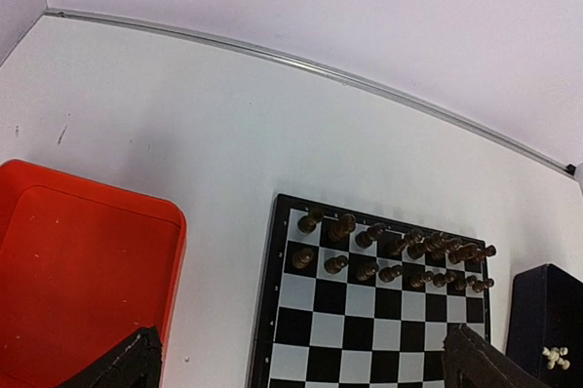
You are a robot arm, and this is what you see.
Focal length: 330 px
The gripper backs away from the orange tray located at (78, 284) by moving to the right.
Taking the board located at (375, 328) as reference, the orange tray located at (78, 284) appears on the left side in the photo.
